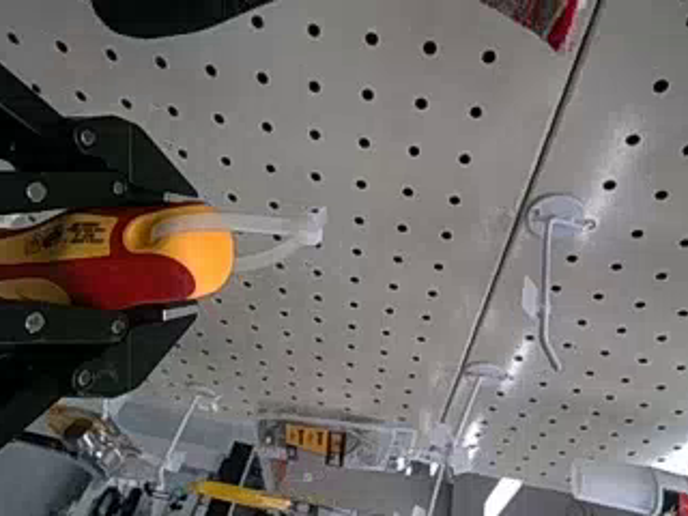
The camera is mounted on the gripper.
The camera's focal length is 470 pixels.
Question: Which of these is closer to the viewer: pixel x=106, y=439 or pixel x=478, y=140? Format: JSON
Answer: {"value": "pixel x=478, y=140"}

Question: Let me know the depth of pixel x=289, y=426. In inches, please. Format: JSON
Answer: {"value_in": 13.3}

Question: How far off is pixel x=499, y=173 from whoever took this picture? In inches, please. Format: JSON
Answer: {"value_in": 10.3}

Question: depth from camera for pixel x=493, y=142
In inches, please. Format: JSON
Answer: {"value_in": 9.8}

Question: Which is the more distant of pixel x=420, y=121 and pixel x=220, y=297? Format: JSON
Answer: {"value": "pixel x=220, y=297"}

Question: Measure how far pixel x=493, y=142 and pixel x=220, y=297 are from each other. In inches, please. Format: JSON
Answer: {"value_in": 10.3}

